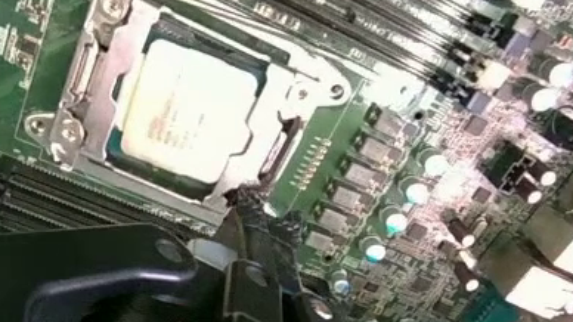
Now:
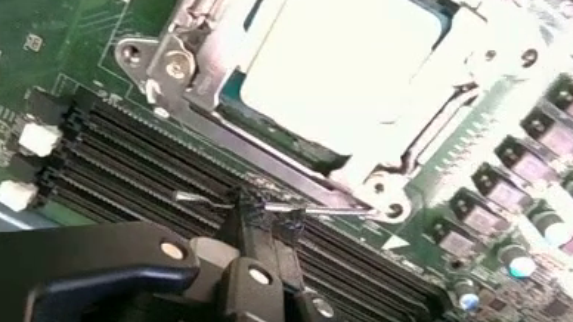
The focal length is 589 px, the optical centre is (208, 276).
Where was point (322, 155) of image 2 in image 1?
[196, 185]
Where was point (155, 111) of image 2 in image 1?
[62, 166]
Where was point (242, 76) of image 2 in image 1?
[120, 133]
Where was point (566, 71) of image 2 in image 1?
[369, 97]
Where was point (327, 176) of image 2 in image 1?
[202, 201]
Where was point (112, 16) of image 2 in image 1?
[18, 101]
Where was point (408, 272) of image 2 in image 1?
hidden
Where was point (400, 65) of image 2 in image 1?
[236, 110]
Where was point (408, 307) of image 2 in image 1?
hidden
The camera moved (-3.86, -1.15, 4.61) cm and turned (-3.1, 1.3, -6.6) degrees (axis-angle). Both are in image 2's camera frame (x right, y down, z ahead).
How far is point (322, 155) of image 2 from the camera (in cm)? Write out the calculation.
Match in image 1: (196, 185)
Lens distortion: small
Corrected for the turn = (196, 185) rotated by (3.1, -1.3, 6.6) degrees = (195, 151)
Parallax in x = 195 − 322 = -127 px
Pixels from centre = 195 − 208 = -13 px
Depth = (focal length × move right − pixels from centre × move ahead) / parallax = (589 × (-3.86) − (-13) × 4.61) / (-127) = (-2273.54 − (-59.93)) / (-127) = -2213.61 / (-127) = 17.4 cm
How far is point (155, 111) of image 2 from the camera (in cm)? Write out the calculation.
Match in image 1: (62, 166)
Lens distortion: small
Corrected for the turn = (62, 166) rotated by (3.1, -1.3, 6.6) degrees = (62, 115)
Parallax in x = 62 − 155 = -93 px
Pixels from centre = 62 − 208 = -146 px
Depth = (focal length × move right − pixels from centre × move ahead) / parallax = (589 × (-3.86) − (-146) × 4.61) / (-93) = (-2273.54 − (-673.06)) / (-93) = -1600.48 / (-93) = 17.2 cm
